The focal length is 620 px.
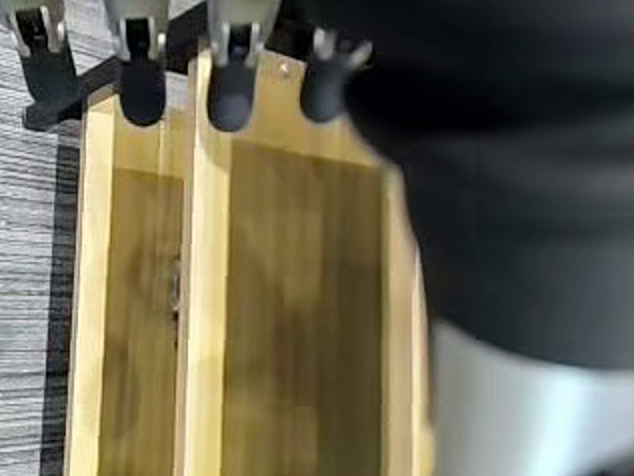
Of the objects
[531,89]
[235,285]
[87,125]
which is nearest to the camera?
[531,89]

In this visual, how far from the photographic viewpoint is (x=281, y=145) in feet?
1.673

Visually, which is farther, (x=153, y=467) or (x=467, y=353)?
(x=153, y=467)

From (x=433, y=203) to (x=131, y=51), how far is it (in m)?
0.125

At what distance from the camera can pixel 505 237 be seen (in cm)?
5.7

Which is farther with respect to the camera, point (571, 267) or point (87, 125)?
point (87, 125)

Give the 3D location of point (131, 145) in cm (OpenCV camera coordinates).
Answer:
(-19.1, -9.5, 61.9)

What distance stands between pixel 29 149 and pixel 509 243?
0.683 metres

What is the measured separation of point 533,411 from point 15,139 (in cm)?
67.8

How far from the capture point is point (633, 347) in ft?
0.191

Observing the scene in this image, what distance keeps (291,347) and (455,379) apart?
0.442 meters

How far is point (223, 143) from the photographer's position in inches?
18.41

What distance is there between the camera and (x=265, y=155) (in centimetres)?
49.7

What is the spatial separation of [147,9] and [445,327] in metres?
0.115

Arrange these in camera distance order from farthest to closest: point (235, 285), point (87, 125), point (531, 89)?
1. point (87, 125)
2. point (235, 285)
3. point (531, 89)

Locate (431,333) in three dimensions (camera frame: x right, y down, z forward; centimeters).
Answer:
(1.2, 1.0, 7.0)

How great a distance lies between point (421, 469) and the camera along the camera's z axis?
1.147ft

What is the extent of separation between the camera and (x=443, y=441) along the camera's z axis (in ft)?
0.244

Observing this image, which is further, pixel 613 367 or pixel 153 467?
pixel 153 467

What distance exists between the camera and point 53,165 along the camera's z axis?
0.664 m

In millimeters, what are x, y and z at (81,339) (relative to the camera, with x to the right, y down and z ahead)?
(-230, 100, 585)

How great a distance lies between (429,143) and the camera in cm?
5.9

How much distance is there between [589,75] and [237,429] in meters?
0.449
